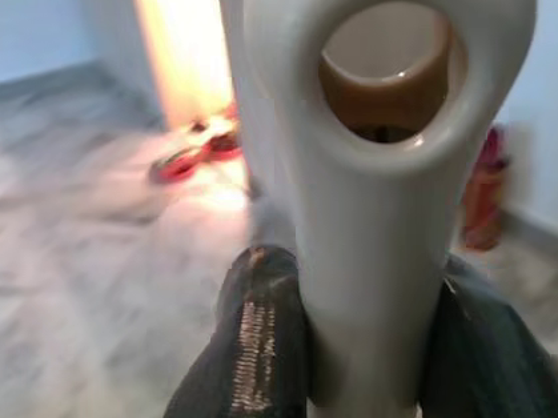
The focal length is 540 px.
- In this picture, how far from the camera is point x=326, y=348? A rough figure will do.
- approximately 3 inches
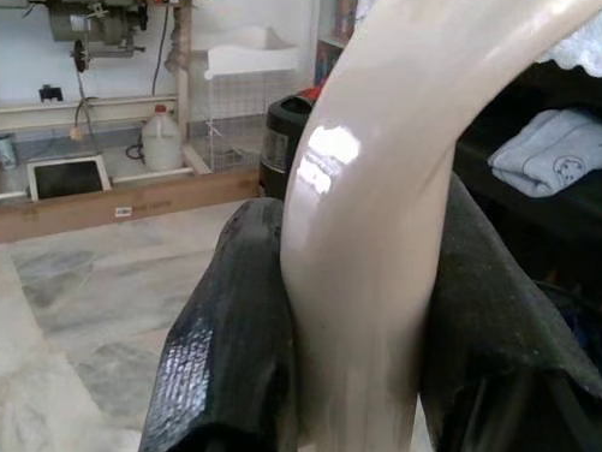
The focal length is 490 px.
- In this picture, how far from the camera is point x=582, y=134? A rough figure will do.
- approximately 37 inches
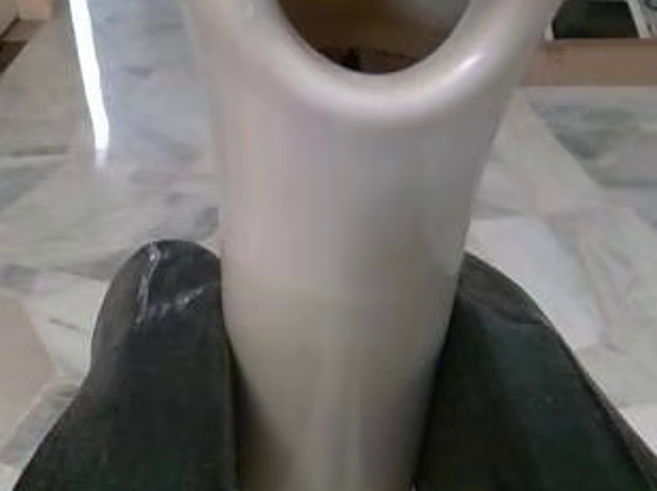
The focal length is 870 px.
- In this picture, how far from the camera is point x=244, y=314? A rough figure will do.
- approximately 3 inches
